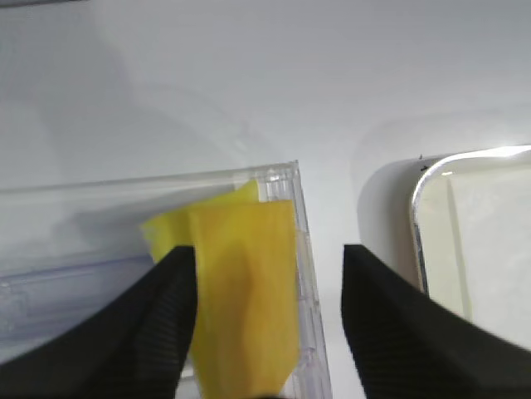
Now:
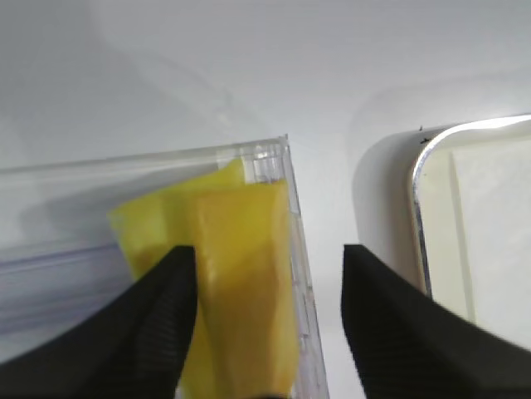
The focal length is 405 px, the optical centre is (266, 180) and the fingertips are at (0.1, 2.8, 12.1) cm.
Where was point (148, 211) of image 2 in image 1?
[173, 225]
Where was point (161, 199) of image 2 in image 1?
[185, 214]
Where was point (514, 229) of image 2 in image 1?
[511, 253]
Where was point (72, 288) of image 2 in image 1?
[98, 296]
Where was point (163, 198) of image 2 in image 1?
[186, 213]
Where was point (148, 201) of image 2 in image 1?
[173, 216]
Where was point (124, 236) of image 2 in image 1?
[154, 248]
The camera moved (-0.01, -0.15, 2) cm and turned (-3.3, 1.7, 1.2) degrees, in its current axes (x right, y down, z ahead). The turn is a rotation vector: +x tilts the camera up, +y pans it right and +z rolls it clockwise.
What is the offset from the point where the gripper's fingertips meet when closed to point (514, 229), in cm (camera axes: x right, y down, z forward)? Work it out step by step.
Match in image 1: (511, 253)
Lens distortion: small
With the camera's turn undone = (511, 253) rotated by (3.3, -1.7, -1.2) degrees = (494, 223)
Parallax in x = 494 − 514 = -20 px
Pixels from centre = 494 − 266 = 228 px
Depth = (focal length × move right − pixels from centre × move ahead) ÷ parallax = (405 × (-0.01) − 228 × 2) ÷ (-20) = (-4.05 − 456) ÷ (-20) = -460.05 ÷ (-20) = 23.0 cm
Right of the camera ≈ 13.9 cm
Down from the camera ≈ 2.8 cm
From the fingertips = (right, down, depth) − fingertips = (13.9, 2.8, 23.0) − (0.1, 2.8, 12.1) = (13.8, 0.0, 10.9) cm
Would the fingertips close on that exact spot? no
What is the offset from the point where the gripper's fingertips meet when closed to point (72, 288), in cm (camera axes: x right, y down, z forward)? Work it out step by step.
Match in image 1: (98, 296)
Lens distortion: small
With the camera's turn undone = (98, 296) rotated by (3.3, -1.7, -1.2) degrees = (89, 276)
Parallax in x = 89 − 72 = 17 px
Pixels from centre = 89 − 266 = -177 px
Depth = (focal length × move right − pixels from centre × move ahead) ÷ parallax = (405 × (-0.01) − (-177) × 2) ÷ 17 = (-4.05 − (-354)) ÷ 17 = 349.95 ÷ 17 = 20.6 cm
Right of the camera = (x − centre x) × depth ÷ focal length = (72 − 266) × 20.6 ÷ 405 = -9.9 cm
Down from the camera = (y − centre y) × depth ÷ focal length = (288 − 180) × 20.6 ÷ 405 = 5.5 cm
From the fingertips = (right, down, depth) − fingertips = (-9.9, 5.5, 20.6) − (0.1, 2.8, 12.1) = (-10.0, 2.7, 8.5) cm
Would the fingertips close on that exact spot? no
